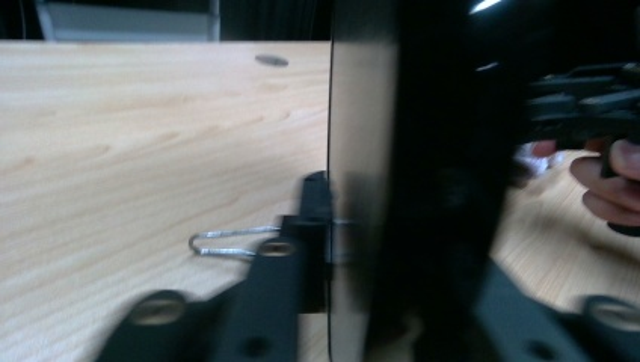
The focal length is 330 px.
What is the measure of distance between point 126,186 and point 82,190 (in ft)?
0.075

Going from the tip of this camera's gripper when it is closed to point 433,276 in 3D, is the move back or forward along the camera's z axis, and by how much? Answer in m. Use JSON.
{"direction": "back", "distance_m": 0.055}

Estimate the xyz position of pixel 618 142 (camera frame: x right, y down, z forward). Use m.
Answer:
(0.162, -0.021, 0.177)

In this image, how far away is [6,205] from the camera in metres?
0.173

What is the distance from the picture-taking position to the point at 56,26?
1358mm

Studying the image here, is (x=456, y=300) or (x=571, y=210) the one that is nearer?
(x=456, y=300)

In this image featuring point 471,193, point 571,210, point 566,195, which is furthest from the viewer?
point 566,195

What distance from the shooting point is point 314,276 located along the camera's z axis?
8.3 cm

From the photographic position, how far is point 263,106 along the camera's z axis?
34.1 cm

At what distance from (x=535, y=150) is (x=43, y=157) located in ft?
1.080

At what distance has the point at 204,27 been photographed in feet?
5.672

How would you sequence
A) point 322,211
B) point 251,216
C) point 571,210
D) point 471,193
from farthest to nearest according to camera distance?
point 571,210 > point 251,216 > point 322,211 > point 471,193

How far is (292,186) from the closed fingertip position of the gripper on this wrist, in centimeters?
13.0

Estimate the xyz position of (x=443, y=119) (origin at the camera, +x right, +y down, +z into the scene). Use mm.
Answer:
(18, -9, 48)

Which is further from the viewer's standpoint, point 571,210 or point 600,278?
point 571,210

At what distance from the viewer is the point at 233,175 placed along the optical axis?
23.6cm

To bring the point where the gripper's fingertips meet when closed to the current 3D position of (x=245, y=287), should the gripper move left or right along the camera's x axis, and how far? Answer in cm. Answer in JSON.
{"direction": "left", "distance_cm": 2.4}

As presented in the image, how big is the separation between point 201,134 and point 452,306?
9.87 inches

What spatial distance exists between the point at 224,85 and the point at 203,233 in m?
0.230

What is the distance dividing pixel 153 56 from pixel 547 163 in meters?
0.450

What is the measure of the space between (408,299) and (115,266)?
0.500 ft

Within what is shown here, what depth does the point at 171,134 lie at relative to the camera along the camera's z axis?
0.261 metres

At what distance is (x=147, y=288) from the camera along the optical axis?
0.499 feet

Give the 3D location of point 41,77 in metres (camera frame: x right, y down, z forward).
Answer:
(-0.252, -0.094, 0.294)

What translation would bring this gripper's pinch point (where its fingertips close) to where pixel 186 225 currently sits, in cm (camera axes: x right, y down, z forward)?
(-8.7, 1.8, 7.5)

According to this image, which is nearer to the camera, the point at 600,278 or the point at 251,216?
the point at 251,216

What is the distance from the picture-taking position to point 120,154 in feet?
0.747
